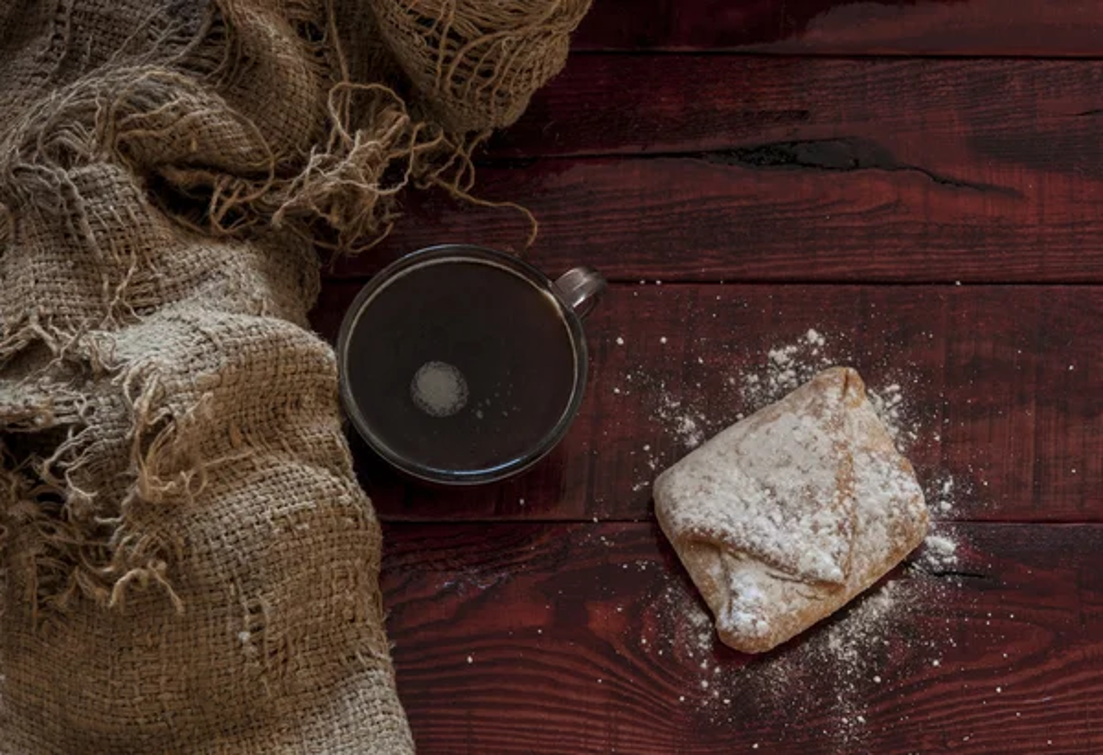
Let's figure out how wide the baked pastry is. 79 mm.
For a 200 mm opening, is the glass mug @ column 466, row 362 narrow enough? Yes.
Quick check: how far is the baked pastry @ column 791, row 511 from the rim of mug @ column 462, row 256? 154 mm.
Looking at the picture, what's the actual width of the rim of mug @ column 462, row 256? 91 mm.
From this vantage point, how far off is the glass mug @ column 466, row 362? 933 mm.
